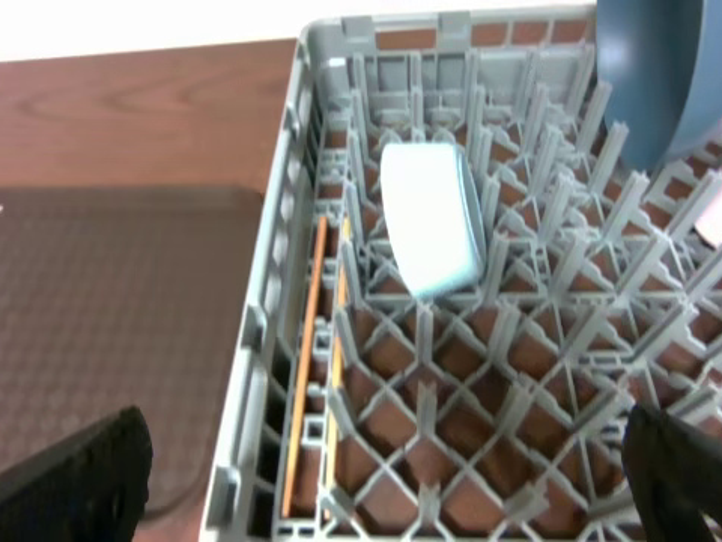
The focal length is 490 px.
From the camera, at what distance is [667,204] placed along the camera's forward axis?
1.387 feet

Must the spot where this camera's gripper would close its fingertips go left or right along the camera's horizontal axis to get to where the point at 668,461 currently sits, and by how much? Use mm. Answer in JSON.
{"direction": "right", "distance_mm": 49}

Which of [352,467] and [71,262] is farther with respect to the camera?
[71,262]

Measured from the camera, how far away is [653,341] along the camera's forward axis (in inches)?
12.70

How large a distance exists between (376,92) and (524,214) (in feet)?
0.695

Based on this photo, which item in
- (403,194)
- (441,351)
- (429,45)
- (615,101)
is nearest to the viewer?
(403,194)

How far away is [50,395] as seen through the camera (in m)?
0.389

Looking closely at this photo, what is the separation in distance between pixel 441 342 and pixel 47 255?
0.375 meters

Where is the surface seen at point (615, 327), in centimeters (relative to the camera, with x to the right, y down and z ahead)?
(19.6, 4.3, 36.8)

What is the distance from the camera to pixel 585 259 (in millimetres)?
387

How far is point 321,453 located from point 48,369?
0.238 meters

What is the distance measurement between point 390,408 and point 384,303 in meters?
0.083

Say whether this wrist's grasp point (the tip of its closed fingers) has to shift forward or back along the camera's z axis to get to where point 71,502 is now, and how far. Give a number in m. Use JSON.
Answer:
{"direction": "back", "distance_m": 0.021}

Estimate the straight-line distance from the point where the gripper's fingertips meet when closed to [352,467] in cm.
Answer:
26.2

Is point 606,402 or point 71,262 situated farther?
point 71,262

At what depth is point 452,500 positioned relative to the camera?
0.321 m

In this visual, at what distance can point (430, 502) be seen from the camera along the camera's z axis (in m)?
0.295

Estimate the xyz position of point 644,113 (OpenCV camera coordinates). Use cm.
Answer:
(23.2, -12.8, 38.8)

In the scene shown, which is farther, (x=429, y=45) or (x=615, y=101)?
(x=429, y=45)

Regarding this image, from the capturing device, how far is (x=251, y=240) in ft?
1.484

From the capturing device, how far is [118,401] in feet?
1.247

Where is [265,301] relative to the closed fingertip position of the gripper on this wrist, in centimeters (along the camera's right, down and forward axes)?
(-6.4, -1.5, 22.1)

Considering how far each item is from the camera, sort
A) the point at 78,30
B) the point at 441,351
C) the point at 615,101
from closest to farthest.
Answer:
the point at 441,351 → the point at 615,101 → the point at 78,30

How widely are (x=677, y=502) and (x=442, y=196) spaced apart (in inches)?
9.52

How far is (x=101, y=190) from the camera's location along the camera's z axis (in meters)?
0.504

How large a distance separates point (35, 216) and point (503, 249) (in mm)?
456

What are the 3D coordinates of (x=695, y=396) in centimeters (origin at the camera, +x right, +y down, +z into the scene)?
(19.1, 7.2, 27.1)
